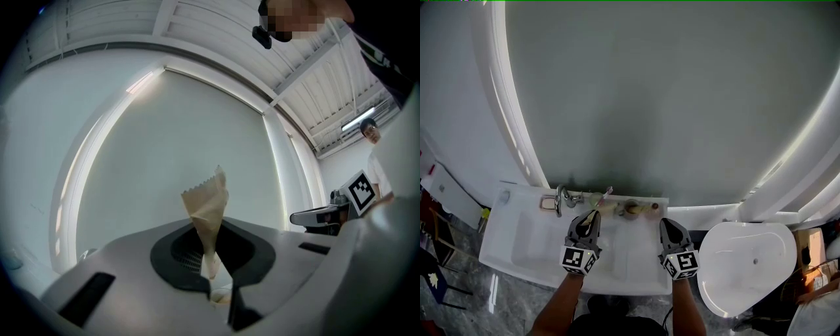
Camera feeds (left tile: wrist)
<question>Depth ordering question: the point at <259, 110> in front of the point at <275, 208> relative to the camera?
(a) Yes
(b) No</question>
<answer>(b)</answer>
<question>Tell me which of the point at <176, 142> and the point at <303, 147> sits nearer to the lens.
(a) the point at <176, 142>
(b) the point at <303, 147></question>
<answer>(a)</answer>
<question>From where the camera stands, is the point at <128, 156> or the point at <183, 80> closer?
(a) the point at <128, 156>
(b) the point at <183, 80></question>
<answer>(a)</answer>
